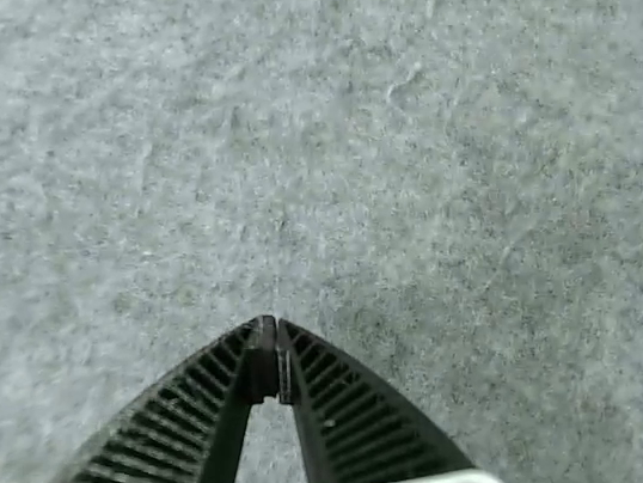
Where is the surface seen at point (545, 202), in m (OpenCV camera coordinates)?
(0.075, -0.013, 0.187)

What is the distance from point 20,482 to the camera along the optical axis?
161mm

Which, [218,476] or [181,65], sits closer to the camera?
[218,476]

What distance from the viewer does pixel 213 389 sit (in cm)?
10.9

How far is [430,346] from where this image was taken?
0.175m

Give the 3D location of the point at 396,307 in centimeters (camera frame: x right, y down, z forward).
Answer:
(2.4, 2.2, 17.8)

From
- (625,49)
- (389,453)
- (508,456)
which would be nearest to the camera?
(389,453)

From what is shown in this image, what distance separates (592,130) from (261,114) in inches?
4.55

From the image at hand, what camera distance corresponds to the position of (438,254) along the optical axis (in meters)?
0.183

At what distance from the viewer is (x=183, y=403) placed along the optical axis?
101mm

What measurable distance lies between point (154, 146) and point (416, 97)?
9.5cm

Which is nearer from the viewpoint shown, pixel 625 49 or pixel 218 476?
pixel 218 476

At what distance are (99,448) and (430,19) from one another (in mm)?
185

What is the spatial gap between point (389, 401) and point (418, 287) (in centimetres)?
8.4

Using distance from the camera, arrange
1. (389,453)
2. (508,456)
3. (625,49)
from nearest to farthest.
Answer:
1. (389,453)
2. (508,456)
3. (625,49)

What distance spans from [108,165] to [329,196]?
3.10 inches

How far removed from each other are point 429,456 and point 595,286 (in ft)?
0.394

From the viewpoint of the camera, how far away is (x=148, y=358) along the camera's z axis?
17.2 cm

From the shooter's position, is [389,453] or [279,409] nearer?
[389,453]

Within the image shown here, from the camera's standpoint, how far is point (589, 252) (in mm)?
183

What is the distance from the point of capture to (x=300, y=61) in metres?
0.201

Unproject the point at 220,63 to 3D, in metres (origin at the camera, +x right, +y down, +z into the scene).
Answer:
(-0.037, -0.066, 0.200)

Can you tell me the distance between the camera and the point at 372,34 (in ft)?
0.672
